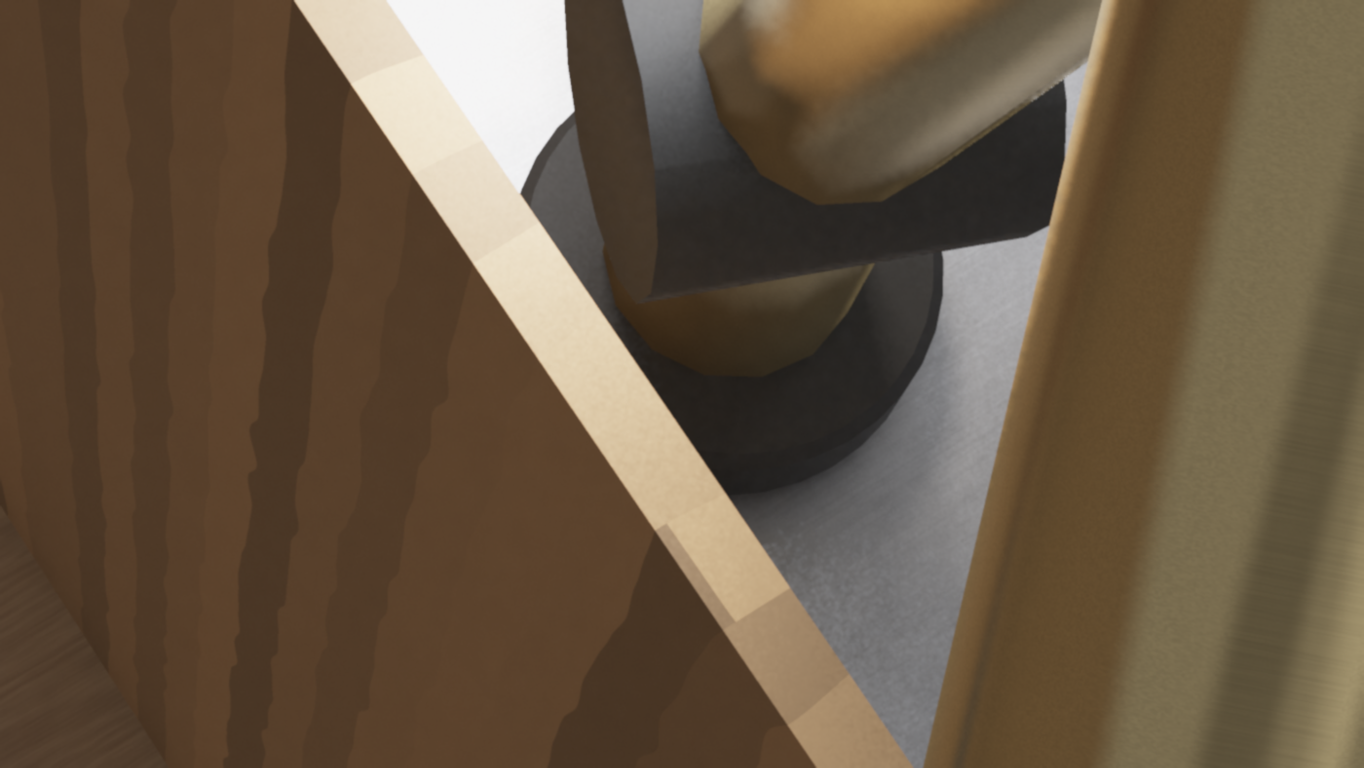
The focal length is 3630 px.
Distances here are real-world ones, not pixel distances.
the spot at pixel <441, 640> distance from the spot at pixel <951, 627>:
17.1 centimeters
range to the spot at pixel <951, 627>:
111.9 centimeters
range to the spot at pixel <671, 99>:
92.0 centimeters
the spot at pixel <598, 249> range from camera:
110.4 centimeters
nearest to cam (the spot at pixel <87, 679>|the spot at pixel <901, 346>):
the spot at pixel <901, 346>
